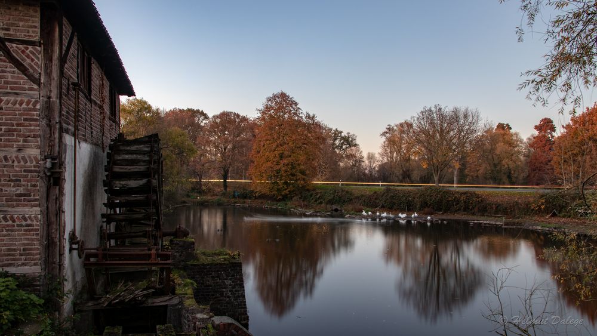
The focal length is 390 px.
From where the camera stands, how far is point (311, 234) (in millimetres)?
21344

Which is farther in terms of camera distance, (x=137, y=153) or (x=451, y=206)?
(x=451, y=206)

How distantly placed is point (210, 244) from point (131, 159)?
10.1 metres

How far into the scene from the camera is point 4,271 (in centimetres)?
508

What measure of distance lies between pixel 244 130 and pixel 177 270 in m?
33.4

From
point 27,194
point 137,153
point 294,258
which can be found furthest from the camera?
point 294,258

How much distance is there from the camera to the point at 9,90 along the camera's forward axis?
5.27 metres

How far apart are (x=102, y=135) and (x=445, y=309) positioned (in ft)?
33.2

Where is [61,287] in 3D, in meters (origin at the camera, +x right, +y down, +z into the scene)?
(-3.31, 1.66, 5.38)

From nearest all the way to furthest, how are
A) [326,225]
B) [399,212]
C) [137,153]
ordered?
[137,153]
[326,225]
[399,212]

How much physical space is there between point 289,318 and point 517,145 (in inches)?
1672

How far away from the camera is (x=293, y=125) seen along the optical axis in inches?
1369

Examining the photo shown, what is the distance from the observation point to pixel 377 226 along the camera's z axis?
82.3 feet

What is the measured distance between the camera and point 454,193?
29922 millimetres

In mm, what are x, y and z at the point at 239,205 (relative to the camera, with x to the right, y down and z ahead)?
(-5659, 3526, 36781)

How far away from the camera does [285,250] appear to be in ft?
56.2

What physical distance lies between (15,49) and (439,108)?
35.1 meters

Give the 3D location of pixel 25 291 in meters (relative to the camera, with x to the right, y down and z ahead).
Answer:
(-3.63, 1.64, 5.13)

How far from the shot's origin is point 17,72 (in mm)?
5297

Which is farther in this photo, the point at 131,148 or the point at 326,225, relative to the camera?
the point at 326,225

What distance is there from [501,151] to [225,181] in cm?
2961

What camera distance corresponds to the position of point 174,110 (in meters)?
47.3
